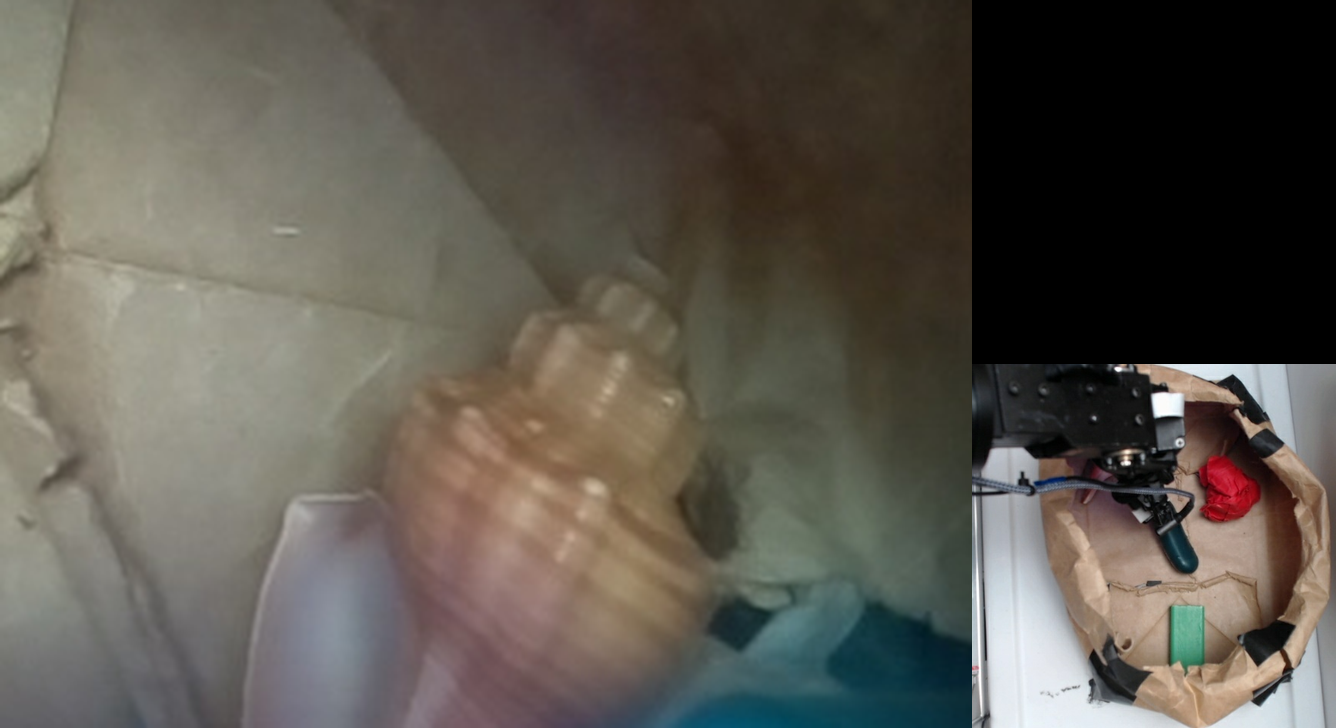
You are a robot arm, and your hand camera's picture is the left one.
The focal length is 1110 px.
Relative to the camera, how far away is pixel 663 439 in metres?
0.090

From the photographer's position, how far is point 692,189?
0.113m

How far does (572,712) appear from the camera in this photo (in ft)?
0.276

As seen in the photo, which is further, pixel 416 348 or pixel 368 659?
pixel 416 348

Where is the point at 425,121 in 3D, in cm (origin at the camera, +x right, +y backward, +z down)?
(-0.6, -11.4, -2.5)

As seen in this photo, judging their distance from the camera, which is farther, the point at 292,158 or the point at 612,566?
the point at 292,158

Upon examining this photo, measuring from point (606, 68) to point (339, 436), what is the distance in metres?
0.045

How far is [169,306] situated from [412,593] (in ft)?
0.123

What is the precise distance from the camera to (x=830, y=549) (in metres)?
0.104

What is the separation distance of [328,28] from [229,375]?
0.037 metres

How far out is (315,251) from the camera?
110 mm

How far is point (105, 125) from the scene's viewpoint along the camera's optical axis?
0.102 meters

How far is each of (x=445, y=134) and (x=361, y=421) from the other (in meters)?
0.030

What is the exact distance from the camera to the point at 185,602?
101 mm

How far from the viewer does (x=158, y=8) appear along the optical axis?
0.105m

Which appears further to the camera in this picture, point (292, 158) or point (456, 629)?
point (292, 158)

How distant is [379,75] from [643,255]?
1.26 inches

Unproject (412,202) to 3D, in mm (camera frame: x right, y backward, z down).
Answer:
(-7, -114, -16)

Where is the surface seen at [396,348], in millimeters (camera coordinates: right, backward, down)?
(-9, -112, -2)

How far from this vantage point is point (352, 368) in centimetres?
11.0
